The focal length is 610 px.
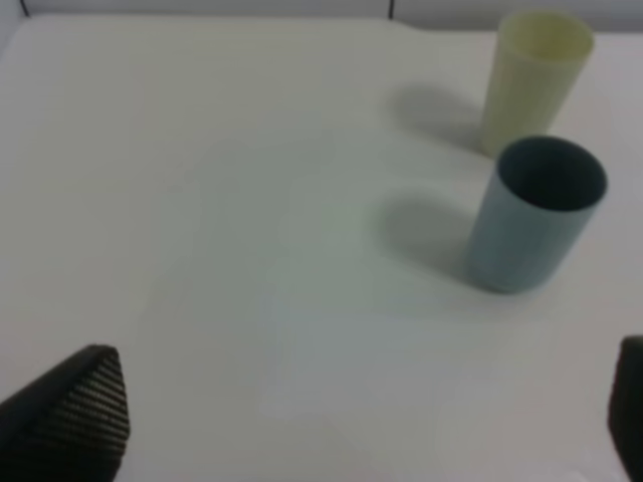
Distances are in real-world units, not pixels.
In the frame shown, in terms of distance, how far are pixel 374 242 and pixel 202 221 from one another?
0.128 meters

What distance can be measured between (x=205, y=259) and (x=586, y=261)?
10.61 inches

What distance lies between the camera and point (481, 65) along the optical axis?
23.86 inches

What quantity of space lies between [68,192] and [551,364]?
1.197ft

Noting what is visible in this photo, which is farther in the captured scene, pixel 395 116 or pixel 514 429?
pixel 395 116

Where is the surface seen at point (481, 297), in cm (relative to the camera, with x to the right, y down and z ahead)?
(10.9, 4.1, 41.3)

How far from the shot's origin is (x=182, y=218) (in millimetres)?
456

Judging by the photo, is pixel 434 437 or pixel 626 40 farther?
pixel 626 40

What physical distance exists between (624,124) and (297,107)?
0.952 feet

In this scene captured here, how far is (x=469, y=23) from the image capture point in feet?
2.151

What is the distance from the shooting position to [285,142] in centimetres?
51.9

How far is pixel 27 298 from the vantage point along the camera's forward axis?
403mm

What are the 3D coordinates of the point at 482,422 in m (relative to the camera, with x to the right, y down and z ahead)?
(0.093, 0.106, 0.353)

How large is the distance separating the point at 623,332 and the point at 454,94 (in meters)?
0.271

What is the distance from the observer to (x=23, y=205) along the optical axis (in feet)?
1.514

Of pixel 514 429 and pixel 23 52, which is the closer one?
pixel 514 429

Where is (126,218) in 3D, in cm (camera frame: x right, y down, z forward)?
(-14.4, -1.4, 45.4)

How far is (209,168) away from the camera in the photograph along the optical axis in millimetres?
494

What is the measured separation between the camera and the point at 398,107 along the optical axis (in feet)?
1.825

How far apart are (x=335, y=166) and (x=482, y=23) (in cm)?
28.0

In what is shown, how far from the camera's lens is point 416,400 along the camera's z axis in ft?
1.184
